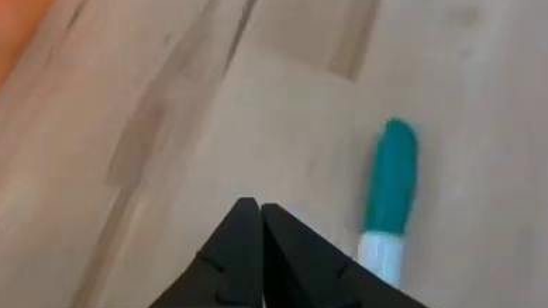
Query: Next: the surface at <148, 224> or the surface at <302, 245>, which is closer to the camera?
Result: surface at <302, 245>
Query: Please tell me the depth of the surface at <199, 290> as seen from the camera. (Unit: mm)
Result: 64
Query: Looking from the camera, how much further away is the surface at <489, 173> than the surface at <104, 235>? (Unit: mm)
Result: 29
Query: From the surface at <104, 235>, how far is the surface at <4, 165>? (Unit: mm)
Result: 38
